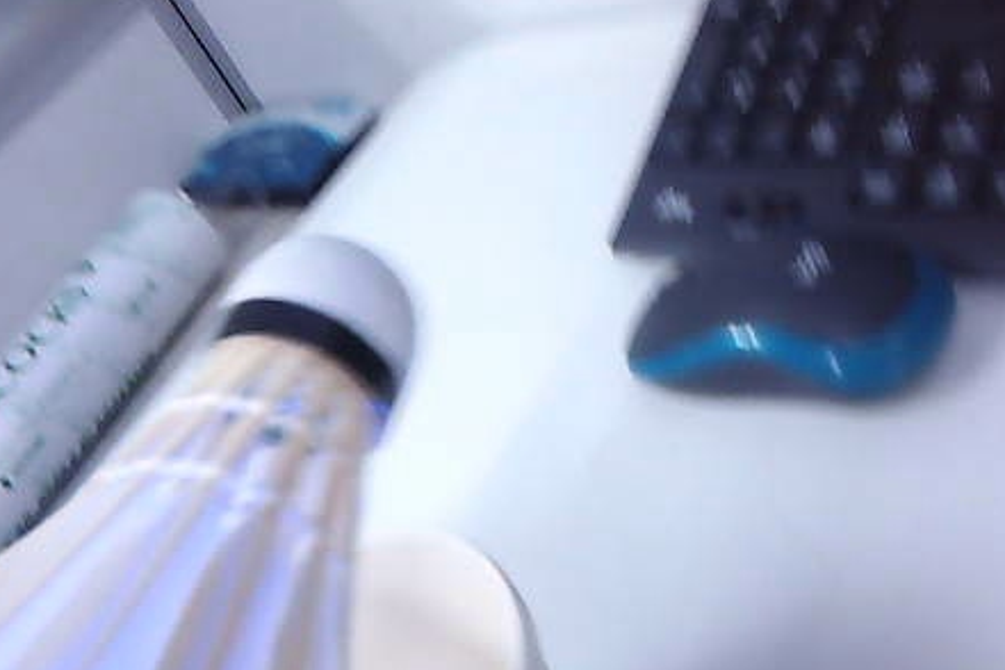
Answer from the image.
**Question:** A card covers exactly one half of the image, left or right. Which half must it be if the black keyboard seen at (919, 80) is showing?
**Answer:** Left

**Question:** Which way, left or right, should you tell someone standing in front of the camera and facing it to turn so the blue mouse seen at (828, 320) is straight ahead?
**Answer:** Left

